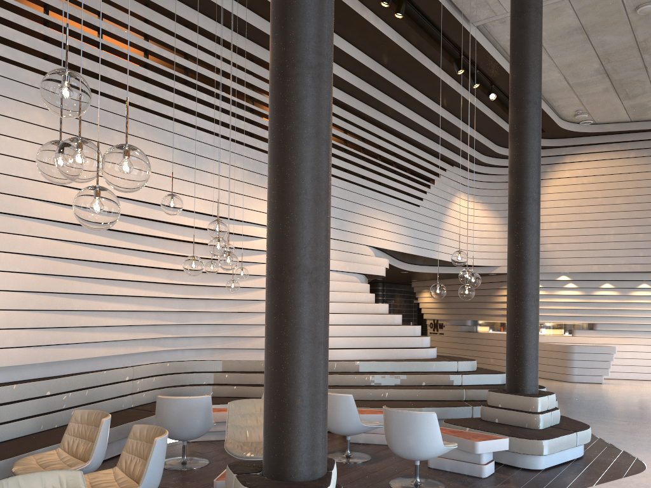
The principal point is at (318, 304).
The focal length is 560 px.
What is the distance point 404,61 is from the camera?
918 cm

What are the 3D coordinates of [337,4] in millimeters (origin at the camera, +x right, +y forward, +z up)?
(245, 7502, 4024)

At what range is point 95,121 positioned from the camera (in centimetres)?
594

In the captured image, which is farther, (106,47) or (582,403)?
(582,403)

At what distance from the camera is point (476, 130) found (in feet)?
41.3

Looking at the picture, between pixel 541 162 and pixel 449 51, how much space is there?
5.67m

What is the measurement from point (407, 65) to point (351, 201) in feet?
7.87

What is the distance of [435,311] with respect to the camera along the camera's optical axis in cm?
1822

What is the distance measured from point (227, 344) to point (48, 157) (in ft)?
20.5

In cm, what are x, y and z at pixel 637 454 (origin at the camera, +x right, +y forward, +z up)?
(380, 668, -179)

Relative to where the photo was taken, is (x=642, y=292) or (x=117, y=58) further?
(x=642, y=292)

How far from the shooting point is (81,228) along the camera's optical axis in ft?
19.4

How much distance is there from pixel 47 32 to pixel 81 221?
4570 mm

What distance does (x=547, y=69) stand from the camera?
1026cm

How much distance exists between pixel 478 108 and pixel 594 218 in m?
4.58

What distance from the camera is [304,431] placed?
3.11 m

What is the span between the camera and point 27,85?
5361 mm

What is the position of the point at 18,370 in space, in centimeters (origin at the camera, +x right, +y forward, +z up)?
(-300, 559, -65)

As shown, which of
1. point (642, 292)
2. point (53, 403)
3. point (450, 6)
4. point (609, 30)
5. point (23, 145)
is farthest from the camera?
point (642, 292)

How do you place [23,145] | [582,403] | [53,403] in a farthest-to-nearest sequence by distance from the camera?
[582,403]
[53,403]
[23,145]

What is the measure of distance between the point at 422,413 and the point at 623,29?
7539 millimetres

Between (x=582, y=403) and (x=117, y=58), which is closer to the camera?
(x=117, y=58)

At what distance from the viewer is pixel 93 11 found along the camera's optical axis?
6.09m
